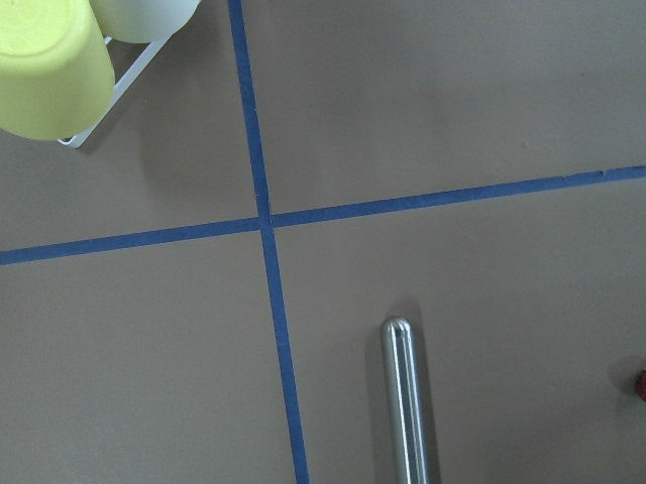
**Question:** Quick check: how far is point (407, 293) from point (386, 235) in centimetres? Format: JSON
**Answer:** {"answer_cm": 4.8}

**Question:** How far apart, point to point, are point (152, 409) and point (298, 217) in centimetres? Format: JSON
**Answer:** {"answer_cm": 18.0}

**Question:** What distance separates point (152, 409) from the camera in centimetres? Format: JSON
**Answer:** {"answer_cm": 34.9}

**Question:** If you stretched a string from point (215, 406) straight to point (14, 49), how long would it be in centimetres? Format: JSON
**Answer:** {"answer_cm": 26.2}

**Question:** Which is farther from the spot the photo was taken from, point (386, 235) or point (14, 49)? Format: JSON
**Answer:** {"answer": "point (386, 235)"}

